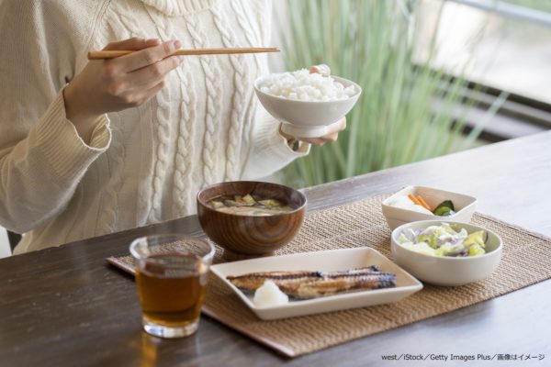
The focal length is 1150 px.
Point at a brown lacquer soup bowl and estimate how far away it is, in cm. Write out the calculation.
Position in the image: (251, 226)
Opposite edges: (199, 219), (303, 217)
Apparent span = sqrt((303 - 199)^2 + (219 - 217)^2) = 104 px
Actual span: about 10.8 cm
Depth = focal length * actual span / apparent span = 1150 * 10.8 / 104 = 119.4 cm
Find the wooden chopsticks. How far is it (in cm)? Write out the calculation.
Position in the image: (182, 52)
Opposite edges: (88, 54), (277, 49)
Apparent span = sqrt((277 - 88)^2 + (54 - 49)^2) = 189 px
Actual span: about 20.2 cm
Depth = focal length * actual span / apparent span = 1150 * 20.2 / 189 = 122.9 cm
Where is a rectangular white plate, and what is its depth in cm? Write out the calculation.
Position in the image: (320, 265)
Opposite edges: (218, 276), (420, 282)
Apparent span = sqrt((420 - 218)^2 + (282 - 276)^2) = 202 px
Actual span: about 20.8 cm
Depth = focal length * actual span / apparent span = 1150 * 20.8 / 202 = 118.4 cm
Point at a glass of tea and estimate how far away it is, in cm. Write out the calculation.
Position in the image: (171, 282)
Opposite edges: (170, 337), (172, 235)
Apparent span = sqrt((172 - 170)^2 + (337 - 235)^2) = 102 px
Actual span: about 9.6 cm
Depth = focal length * actual span / apparent span = 1150 * 9.6 / 102 = 108.2 cm
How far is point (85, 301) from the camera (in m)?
1.145
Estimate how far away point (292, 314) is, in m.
1.117
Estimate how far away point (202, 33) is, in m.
1.491
